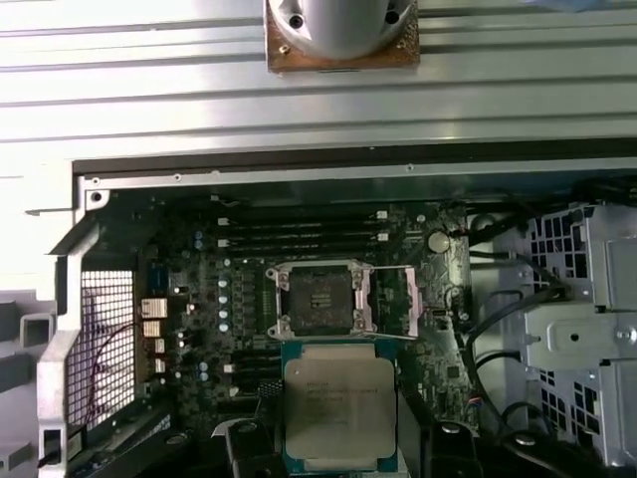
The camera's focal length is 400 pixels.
Find the real distance, not the image one, between the open socket near x=318, y=300 and point x=400, y=25.
1. 0.126 meters
2. 0.282 meters
3. 0.422 meters
4. 0.189 meters
Answer:
2. 0.282 meters
Find the real distance, not the image one, between point x=105, y=181 and the cpu near x=338, y=403.
1. 0.107 meters
2. 0.061 meters
3. 0.188 meters
Answer:
3. 0.188 meters
Find the real distance, not the image one, between point x=398, y=63 and point x=490, y=130.
1. 0.118 meters
2. 0.207 meters
3. 0.362 meters
Answer:
1. 0.118 meters
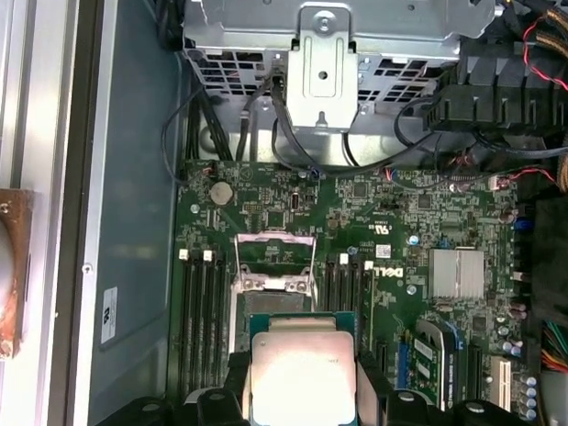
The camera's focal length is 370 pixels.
Find the real distance, not the image one, between the finned silver heatsink near x=456, y=273 and point x=328, y=125.
1. 0.175 meters
2. 0.114 meters
Answer:
1. 0.175 meters
Find the real distance, not the image one, between point x=44, y=16 and point x=391, y=196.
1. 0.888 meters
2. 0.385 meters
3. 0.585 meters
4. 1.350 meters
Answer:
2. 0.385 meters
Find the real distance, not the image one, between point x=358, y=386 and point x=68, y=154.
1. 0.782 meters
2. 0.363 meters
3. 1.684 meters
4. 0.168 meters
Answer:
4. 0.168 meters
